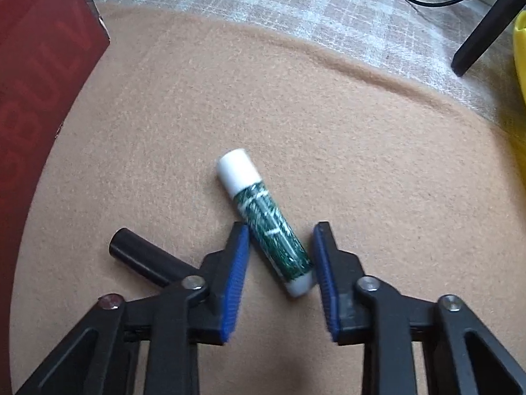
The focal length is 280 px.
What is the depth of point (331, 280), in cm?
8.3
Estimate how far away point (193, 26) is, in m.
0.171
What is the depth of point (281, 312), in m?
0.115
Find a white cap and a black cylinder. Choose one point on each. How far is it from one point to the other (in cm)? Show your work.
White cap: at (239, 171), depth ≈ 12.5 cm
Black cylinder: at (146, 258), depth ≈ 10.8 cm
Offset in the image plane ≈ 5.6 cm
Depth offset = 12.5 - 10.8 = 1.7 cm
Distance = √(offset in the image plane² + depth offset²) = √(5.6² + 1.7²) = 5.9 cm
